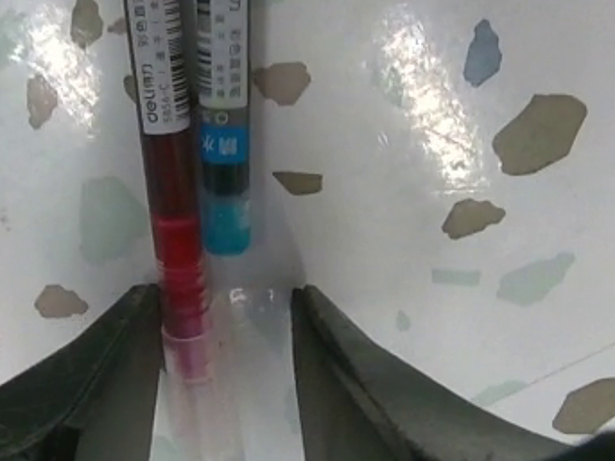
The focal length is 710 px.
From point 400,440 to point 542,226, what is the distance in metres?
0.094

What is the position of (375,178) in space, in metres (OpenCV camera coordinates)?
(0.013, -0.010, 0.143)

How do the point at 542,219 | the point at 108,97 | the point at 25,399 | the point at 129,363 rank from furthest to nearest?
the point at 542,219 > the point at 108,97 > the point at 129,363 > the point at 25,399

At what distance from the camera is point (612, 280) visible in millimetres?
160

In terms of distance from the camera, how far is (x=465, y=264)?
0.154 metres

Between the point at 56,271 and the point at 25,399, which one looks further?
the point at 56,271

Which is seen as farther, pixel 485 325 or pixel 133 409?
pixel 485 325

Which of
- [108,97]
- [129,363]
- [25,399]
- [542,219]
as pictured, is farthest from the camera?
[542,219]

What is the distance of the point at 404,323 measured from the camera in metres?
0.159

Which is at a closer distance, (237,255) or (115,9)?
(115,9)

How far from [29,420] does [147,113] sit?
6.4 cm

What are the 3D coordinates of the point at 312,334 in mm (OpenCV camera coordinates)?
(1, 17, 118)

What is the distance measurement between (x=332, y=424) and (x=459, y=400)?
1.9cm

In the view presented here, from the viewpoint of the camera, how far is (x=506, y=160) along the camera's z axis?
145mm

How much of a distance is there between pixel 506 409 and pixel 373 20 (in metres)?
0.097

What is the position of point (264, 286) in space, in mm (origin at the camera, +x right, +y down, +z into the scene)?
(-9, 12, 151)

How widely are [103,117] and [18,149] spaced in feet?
0.059

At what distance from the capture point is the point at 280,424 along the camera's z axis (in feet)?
0.549

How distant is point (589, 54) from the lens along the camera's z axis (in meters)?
0.137

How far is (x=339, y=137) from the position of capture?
0.455ft

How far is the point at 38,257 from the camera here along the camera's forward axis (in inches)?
5.60

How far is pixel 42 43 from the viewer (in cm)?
12.4
